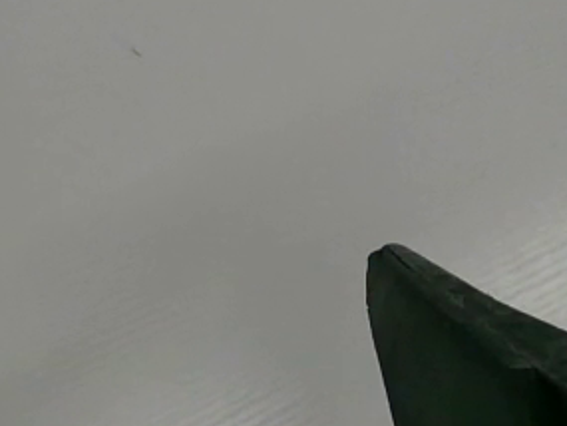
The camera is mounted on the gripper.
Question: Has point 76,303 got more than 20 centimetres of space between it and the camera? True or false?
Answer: true

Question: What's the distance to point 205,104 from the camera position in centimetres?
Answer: roughly 39.7 centimetres

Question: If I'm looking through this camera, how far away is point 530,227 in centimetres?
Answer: roughly 37.2 centimetres

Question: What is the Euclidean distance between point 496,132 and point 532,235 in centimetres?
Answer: roughly 5.4 centimetres

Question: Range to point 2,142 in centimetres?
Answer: roughly 39.0 centimetres

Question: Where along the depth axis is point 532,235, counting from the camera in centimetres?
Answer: roughly 37.0 centimetres

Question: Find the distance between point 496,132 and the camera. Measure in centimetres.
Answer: roughly 39.0 centimetres

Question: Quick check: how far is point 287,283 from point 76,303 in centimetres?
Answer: roughly 9.8 centimetres

